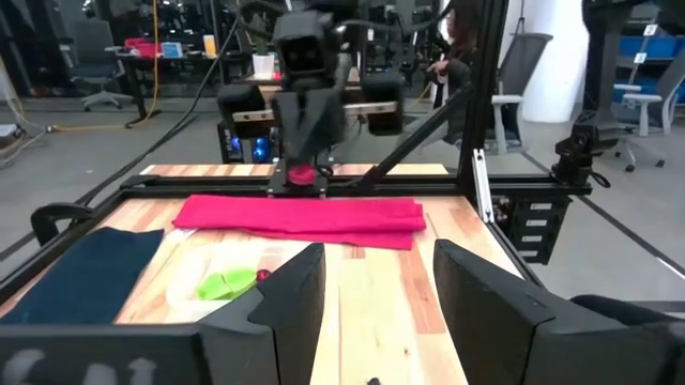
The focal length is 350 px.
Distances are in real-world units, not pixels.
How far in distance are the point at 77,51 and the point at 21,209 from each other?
2.897m

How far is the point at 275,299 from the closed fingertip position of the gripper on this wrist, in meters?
0.048

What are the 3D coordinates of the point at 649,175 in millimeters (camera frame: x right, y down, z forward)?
(2693, -178, 3049)

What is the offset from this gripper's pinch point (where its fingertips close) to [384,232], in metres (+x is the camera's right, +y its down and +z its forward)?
(0.058, 0.046, 0.505)

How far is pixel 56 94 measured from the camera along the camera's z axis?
4.545 metres

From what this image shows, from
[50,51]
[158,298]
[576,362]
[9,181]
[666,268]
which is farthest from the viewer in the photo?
[50,51]

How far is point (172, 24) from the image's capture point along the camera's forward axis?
12.771ft

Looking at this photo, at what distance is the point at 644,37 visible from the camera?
395.7 centimetres

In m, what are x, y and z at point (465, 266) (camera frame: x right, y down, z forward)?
(0.029, 0.017, 0.084)

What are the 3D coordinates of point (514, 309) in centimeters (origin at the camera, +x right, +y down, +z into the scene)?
(3.1, 2.1, 6.4)

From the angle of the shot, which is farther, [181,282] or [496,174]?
[496,174]

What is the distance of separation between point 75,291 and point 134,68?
4.278 m

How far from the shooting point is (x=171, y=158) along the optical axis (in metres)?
3.102

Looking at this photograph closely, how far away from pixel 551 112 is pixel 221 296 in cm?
500.4

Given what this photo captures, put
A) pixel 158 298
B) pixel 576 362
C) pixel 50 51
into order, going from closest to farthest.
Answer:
pixel 576 362 → pixel 158 298 → pixel 50 51

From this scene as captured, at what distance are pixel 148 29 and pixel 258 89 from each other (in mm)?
4743

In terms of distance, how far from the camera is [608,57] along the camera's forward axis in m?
0.631

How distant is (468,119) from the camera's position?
2.244 feet

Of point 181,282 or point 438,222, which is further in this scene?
point 438,222

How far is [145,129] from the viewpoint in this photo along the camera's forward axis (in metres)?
3.921

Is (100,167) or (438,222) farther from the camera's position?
(100,167)

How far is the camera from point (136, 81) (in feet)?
12.906

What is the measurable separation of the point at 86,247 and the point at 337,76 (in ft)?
1.522

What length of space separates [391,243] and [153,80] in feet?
15.381

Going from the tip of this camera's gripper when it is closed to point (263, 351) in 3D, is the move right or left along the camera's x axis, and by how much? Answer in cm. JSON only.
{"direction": "left", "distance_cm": 2.3}

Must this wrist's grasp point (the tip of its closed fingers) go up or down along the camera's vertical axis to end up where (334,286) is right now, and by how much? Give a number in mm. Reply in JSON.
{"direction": "down", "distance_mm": 110}

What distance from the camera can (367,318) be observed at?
0.444 metres
